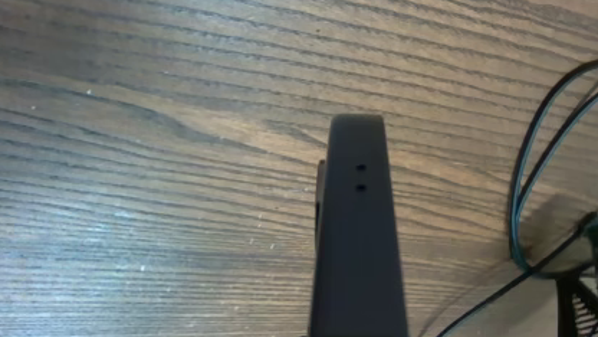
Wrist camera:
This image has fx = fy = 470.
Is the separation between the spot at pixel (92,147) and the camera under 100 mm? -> No
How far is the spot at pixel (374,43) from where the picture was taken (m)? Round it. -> 0.22 m
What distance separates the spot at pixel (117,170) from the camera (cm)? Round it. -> 21 cm
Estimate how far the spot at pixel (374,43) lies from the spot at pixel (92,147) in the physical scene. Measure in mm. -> 130 mm
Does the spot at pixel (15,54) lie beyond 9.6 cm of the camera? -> Yes
